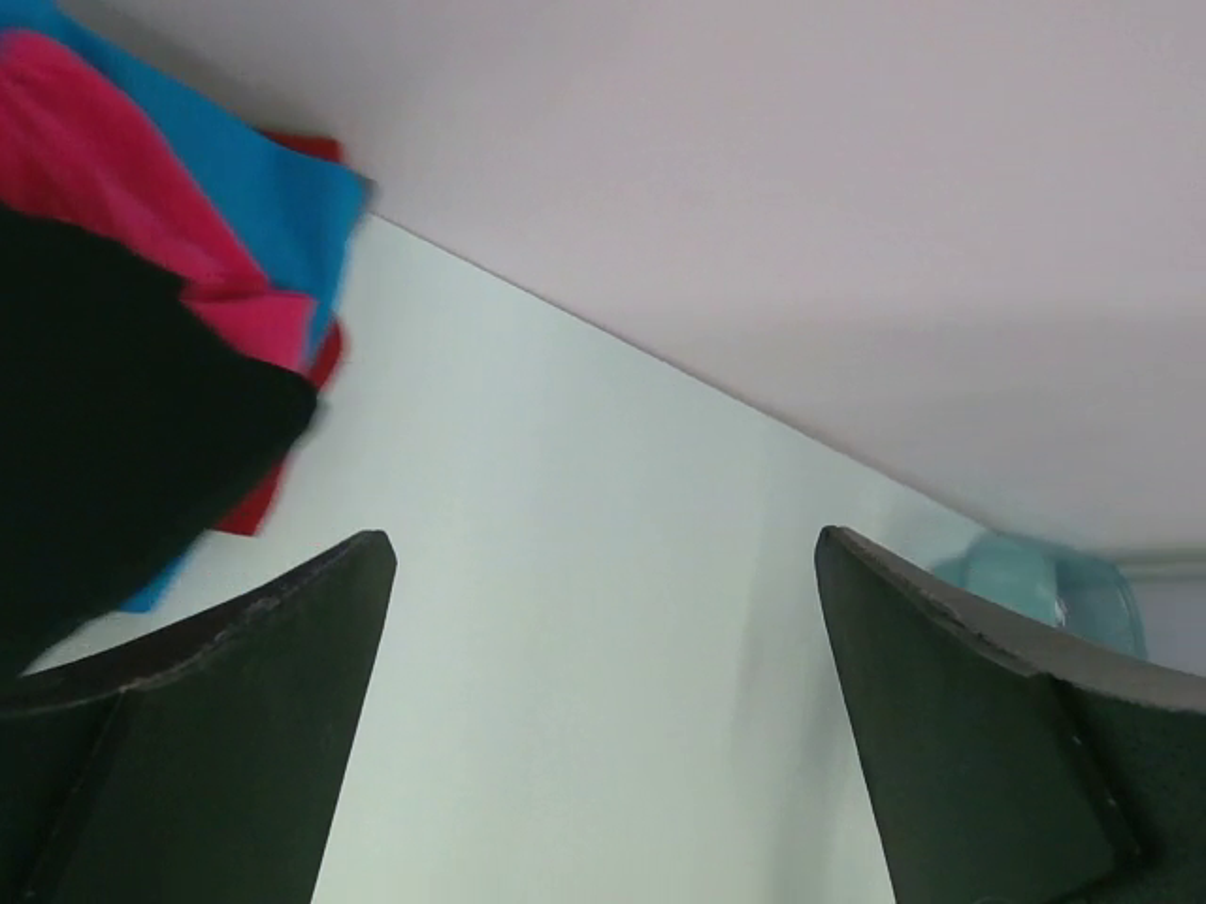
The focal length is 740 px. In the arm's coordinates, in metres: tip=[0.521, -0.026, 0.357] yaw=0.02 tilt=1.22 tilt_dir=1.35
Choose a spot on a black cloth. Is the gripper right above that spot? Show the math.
Black cloth: pixel (140, 424)
Spot straight below the gripper: (290, 613)
Gap right in the picture ≈ -0.086 m
Gap up in the picture ≈ 0.069 m
Picture right, in the arm's axes = (cos(yaw), sin(yaw)) = (cos(0.02), sin(0.02)) = (1.000, 0.020)
Picture up, in the arm's axes = (-sin(yaw), cos(yaw)) = (-0.020, 1.000)
Move = gap right × picture right + gap up × picture up = -0.086 × (1.000, 0.020) + 0.069 × (-0.020, 1.000) = (-0.087, 0.067) m
Target = tip + move = (0.521, -0.026) + (-0.087, 0.067) = (0.434, 0.041) m
Length of the move = √((-0.087)² + 0.067²) = 0.110 m
Lined up (within 0.02 m)? 0.110 ≥ 0.02, so no
